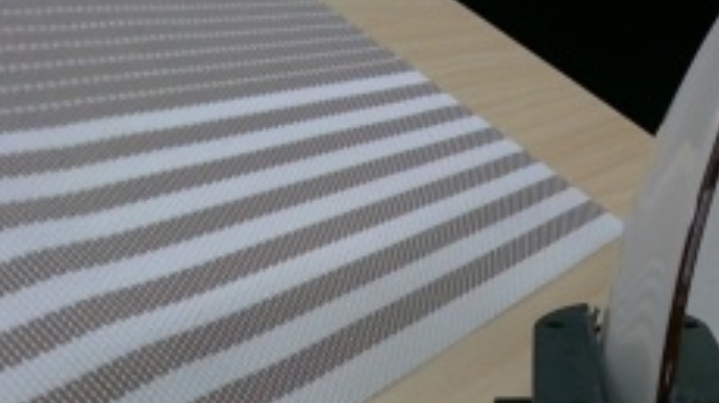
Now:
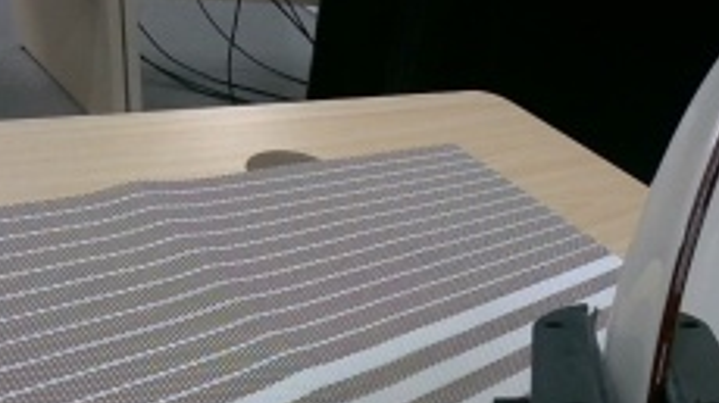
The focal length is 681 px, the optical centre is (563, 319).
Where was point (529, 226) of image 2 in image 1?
[316, 32]
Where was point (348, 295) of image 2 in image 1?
[34, 71]
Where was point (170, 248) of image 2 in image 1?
out of view
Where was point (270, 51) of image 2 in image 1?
out of view
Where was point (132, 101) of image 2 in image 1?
out of view
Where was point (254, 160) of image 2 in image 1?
out of view
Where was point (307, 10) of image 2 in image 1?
out of view
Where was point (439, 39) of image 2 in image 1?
out of view
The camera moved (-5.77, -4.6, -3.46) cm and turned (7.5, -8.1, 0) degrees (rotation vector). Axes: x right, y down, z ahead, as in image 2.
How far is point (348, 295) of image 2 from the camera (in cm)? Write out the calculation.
Match in image 1: (34, 71)
Lens distortion: small
With the camera's turn undone = (34, 71) rotated by (-7.5, 8.1, 0) degrees = (189, 185)
Shift in x = 189 - 348 = -159 px
Pixels from centre = 189 - 563 = -374 px
Depth = (focal length * move right - pixels from centre * move ahead) / shift = (681 * (-5.77) - (-374) * (-3.46)) / (-159) = (-3929.37 - 1294.04) / (-159) = -5223.41 / (-159) = 32.9 cm
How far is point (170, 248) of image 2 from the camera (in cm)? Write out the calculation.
Match in image 1: out of view, so can't triangulate
Depth ~ 30.7 cm
